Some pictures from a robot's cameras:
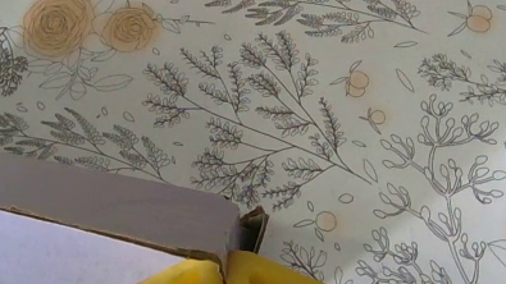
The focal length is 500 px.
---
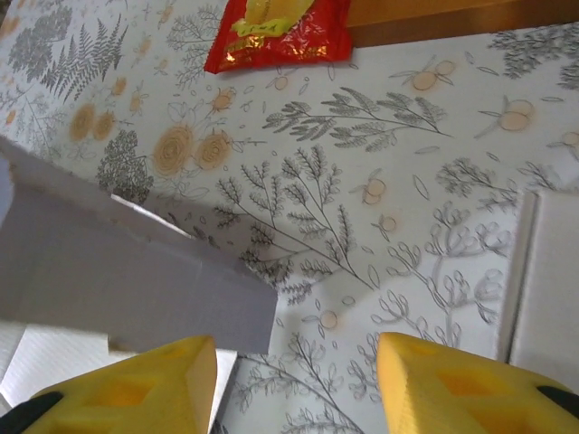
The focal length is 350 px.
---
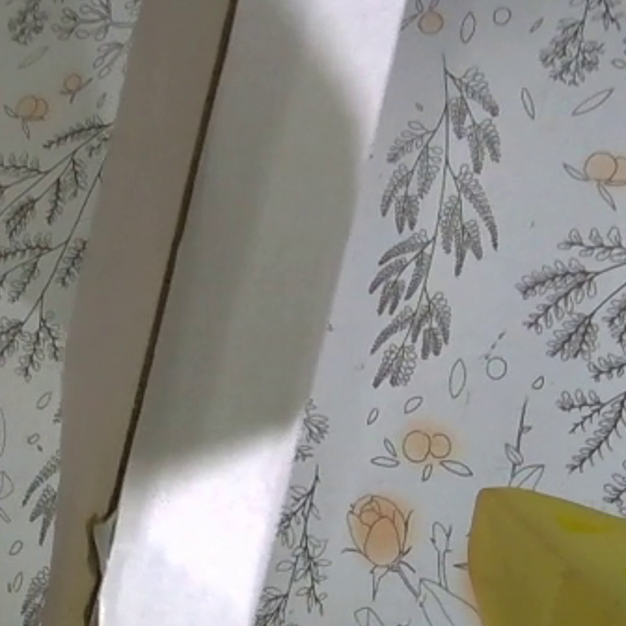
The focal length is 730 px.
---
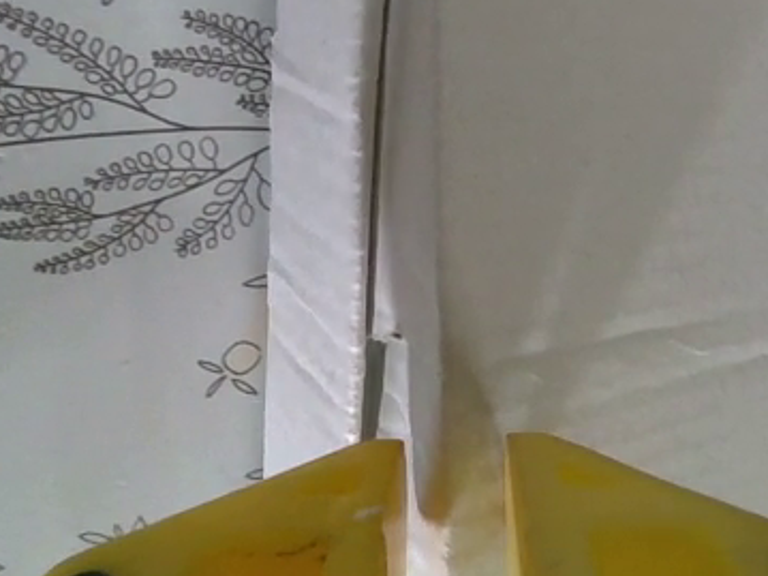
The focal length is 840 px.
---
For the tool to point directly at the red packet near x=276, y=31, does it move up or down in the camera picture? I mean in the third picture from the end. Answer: up
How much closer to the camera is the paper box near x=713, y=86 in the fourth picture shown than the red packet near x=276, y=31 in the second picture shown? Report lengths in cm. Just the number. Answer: 8.2
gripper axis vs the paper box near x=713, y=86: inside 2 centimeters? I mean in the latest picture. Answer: No
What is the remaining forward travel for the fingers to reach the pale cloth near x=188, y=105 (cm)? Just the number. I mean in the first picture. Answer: 15.4
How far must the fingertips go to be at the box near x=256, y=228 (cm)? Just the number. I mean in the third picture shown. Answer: 3.9
